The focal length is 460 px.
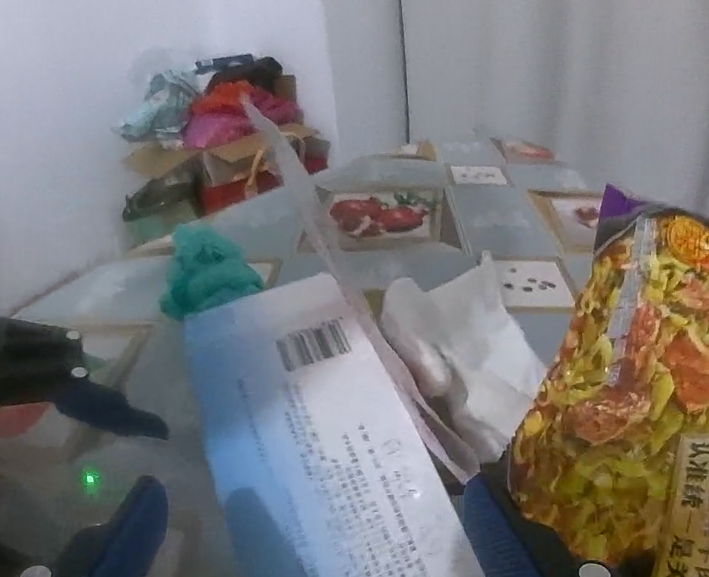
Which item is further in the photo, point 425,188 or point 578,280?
point 425,188

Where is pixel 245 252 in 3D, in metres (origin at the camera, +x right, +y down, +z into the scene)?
(-0.097, -0.034, 0.405)

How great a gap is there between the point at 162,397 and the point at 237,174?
954 mm

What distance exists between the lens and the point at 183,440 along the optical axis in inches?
9.41

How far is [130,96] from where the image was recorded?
4.011 ft

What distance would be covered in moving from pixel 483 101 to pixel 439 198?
84.6 cm

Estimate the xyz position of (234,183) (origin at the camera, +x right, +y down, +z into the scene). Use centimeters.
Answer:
(-30.3, -27.8, 113.4)

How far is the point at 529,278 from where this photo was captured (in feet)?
1.101

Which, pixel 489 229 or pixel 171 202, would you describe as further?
pixel 171 202

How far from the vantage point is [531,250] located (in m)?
0.367

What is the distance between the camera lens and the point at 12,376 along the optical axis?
0.143 meters

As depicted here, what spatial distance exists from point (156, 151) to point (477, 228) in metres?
1.161

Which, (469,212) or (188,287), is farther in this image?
(469,212)

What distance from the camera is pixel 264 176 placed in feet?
3.729

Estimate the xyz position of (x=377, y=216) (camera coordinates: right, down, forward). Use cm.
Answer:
(2.2, -6.9, 43.0)

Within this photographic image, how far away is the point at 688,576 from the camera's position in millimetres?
87

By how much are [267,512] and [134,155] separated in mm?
1383

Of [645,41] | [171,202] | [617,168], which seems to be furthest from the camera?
[171,202]

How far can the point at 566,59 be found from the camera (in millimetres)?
907

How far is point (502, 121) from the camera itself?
1.128m

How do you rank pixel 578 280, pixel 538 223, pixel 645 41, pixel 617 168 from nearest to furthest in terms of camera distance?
pixel 578 280 → pixel 538 223 → pixel 645 41 → pixel 617 168

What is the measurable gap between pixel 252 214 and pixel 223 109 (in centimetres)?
88.8

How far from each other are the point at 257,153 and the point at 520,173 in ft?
2.552
